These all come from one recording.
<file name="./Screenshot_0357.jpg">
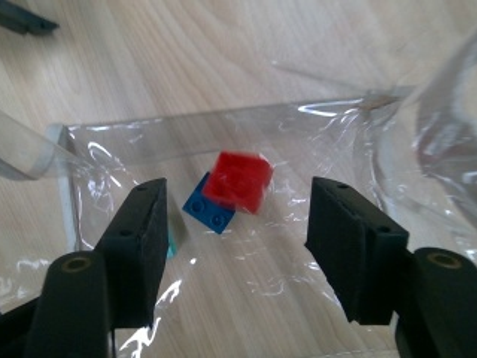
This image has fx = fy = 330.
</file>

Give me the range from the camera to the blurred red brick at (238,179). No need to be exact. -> Approx. 210 millimeters.
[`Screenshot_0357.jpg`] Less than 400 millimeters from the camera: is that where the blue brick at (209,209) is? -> Yes.
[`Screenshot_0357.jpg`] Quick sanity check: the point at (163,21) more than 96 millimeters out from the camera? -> Yes.
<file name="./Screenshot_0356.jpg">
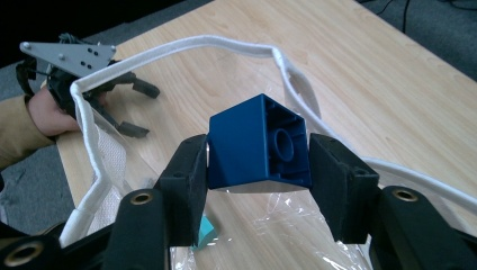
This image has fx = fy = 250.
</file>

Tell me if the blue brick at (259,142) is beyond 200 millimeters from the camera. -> No.
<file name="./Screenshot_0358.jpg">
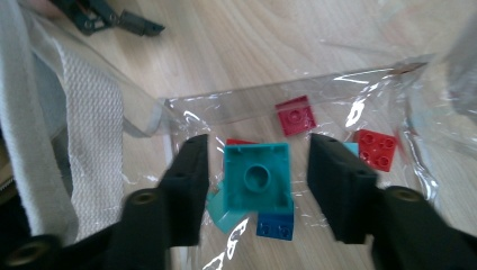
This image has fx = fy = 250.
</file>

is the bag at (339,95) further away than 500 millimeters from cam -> No.
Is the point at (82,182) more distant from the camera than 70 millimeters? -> Yes.
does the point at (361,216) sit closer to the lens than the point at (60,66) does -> Yes.
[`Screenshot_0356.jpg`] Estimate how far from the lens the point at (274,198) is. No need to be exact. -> Approx. 316 millimeters.
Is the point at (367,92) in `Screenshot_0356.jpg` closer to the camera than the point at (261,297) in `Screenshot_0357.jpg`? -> No.
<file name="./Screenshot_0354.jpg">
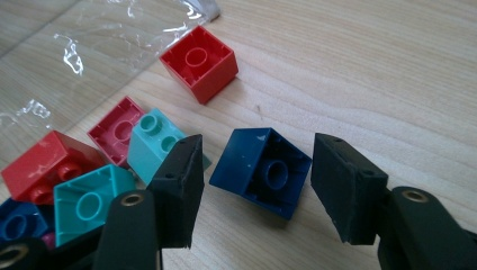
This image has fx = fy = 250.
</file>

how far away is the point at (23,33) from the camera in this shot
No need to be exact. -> Approx. 202 millimeters.
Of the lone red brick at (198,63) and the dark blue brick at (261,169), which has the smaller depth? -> The dark blue brick.
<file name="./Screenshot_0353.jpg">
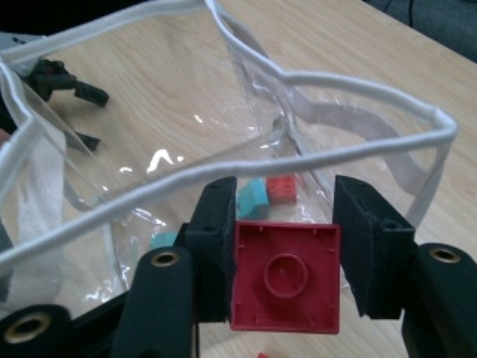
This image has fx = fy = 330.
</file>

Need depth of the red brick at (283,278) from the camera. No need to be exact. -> Approx. 88 millimeters.
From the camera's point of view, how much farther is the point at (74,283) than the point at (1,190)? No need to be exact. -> Approx. 175 millimeters.
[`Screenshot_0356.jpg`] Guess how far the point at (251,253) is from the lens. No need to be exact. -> Approx. 288 millimeters.
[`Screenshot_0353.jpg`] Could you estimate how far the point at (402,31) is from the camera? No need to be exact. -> Approx. 470 millimeters.
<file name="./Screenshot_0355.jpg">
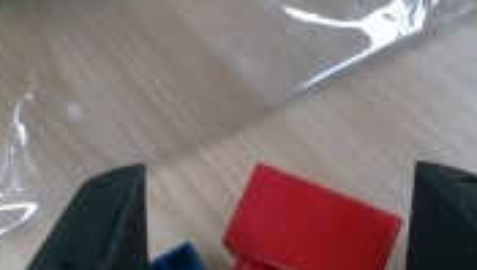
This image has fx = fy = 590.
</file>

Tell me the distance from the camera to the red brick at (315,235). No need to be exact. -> Approx. 118 millimeters.
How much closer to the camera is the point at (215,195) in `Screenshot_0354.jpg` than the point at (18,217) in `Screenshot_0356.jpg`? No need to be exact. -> 854 millimeters.
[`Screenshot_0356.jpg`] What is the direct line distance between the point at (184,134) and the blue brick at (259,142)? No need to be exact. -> Approx. 297 millimeters.
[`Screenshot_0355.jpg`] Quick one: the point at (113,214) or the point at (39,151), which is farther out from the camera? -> The point at (39,151).
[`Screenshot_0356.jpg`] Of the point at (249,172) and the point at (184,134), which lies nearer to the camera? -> The point at (249,172).
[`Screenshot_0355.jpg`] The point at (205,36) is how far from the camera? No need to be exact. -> Approx. 171 millimeters.
